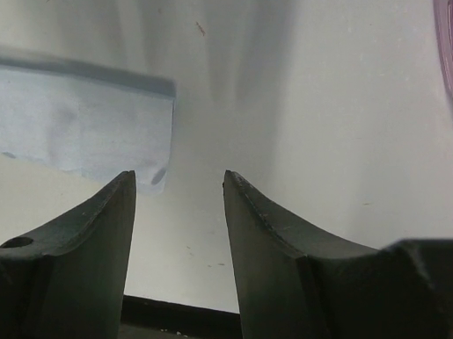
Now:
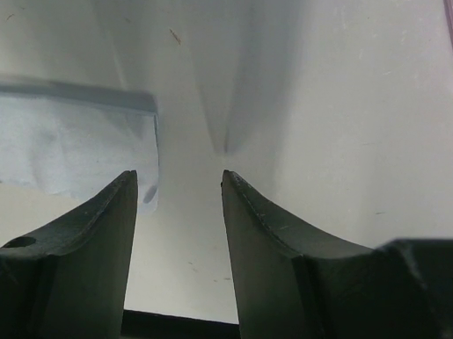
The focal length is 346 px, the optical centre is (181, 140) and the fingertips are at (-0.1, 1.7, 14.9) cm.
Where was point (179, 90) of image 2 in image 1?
[197, 77]
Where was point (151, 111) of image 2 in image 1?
[170, 96]
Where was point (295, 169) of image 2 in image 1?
[292, 158]
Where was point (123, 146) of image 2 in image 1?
[139, 128]
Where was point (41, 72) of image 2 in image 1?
[71, 53]
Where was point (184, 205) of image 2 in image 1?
[189, 189]
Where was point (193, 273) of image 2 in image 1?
[190, 258]
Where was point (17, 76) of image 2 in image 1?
[47, 55]
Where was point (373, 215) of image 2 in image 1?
[362, 206]
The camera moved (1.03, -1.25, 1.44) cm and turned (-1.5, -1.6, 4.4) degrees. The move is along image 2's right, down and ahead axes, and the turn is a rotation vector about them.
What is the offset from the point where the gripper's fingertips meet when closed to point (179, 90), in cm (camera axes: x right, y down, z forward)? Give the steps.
Match in image 1: (197, 77)
Lens distortion: small
Without the rotation = (197, 77) rotated by (1.5, 1.6, -4.4) degrees = (202, 66)
Disparity in y = 66 − 90 = -24 px
Pixels from centre = 66 − 140 = -74 px
Depth = (focal length × move down − pixels from centre × move ahead) ÷ disparity = (346 × (-1.25) − (-74) × 1.44) ÷ (-24) = (-432.5 − (-106.56)) ÷ (-24) = -325.94 ÷ (-24) = 13.6 cm
Right of the camera = (x − centre x) × depth ÷ focal length = (179 − 181) × 13.6 ÷ 346 = -0.1 cm
Down from the camera = (y − centre y) × depth ÷ focal length = (90 − 140) × 13.6 ÷ 346 = -2.0 cm
From the fingertips = (right, down, depth) − fingertips = (-0.1, -2.0, 13.6) − (-0.1, 1.7, 14.9) = (0.0, -3.7, -1.3) cm
Between the fingers? no
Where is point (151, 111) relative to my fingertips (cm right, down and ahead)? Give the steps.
Match in image 1: (170, 96)
Lens distortion: small
Without the rotation = (170, 96) rotated by (1.5, 1.6, -4.4) degrees = (176, 87)
Disparity in x = 176 − 151 = 25 px
Pixels from centre = 176 − 181 = -5 px
Depth = (focal length × move right − pixels from centre × move ahead) ÷ disparity = (346 × 1.03 − (-5) × 1.44) ÷ 25 = (356.38 − (-7.2)) ÷ 25 = 363.58 ÷ 25 = 14.5 cm
Right of the camera = (x − centre x) × depth ÷ focal length = (151 − 181) × 14.5 ÷ 346 = -1.3 cm
Down from the camera = (y − centre y) × depth ÷ focal length = (111 − 140) × 14.5 ÷ 346 = -1.2 cm
From the fingertips = (right, down, depth) − fingertips = (-1.3, -1.2, 14.5) − (-0.1, 1.7, 14.9) = (-1.2, -2.9, -0.4) cm
Between the fingers? no
